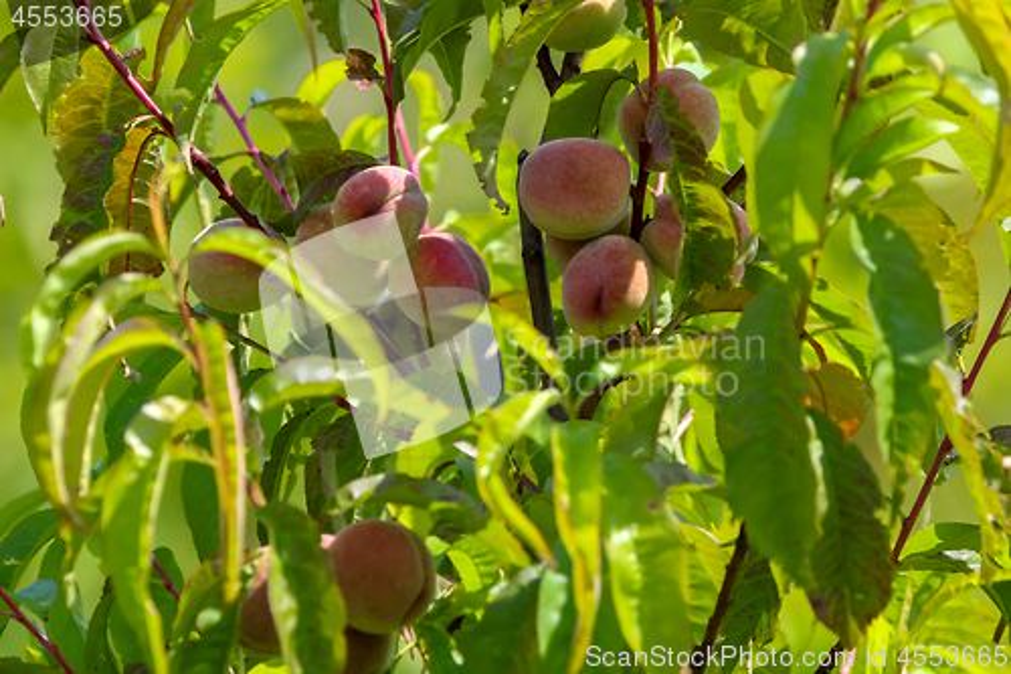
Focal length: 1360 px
**Kindly provide the distance between the green leaf at column 900, row 343 and the ripe peach at column 383, row 575.**
roughly 26.4 centimeters

**Please report the distance between the lens and the green leaf at column 900, row 343.**
The green leaf at column 900, row 343 sits about 56.3 centimeters away.

**How far are the spot at column 910, row 405 and the spot at column 375, row 272 from each other?**
Around 33.7 centimeters, point to point.

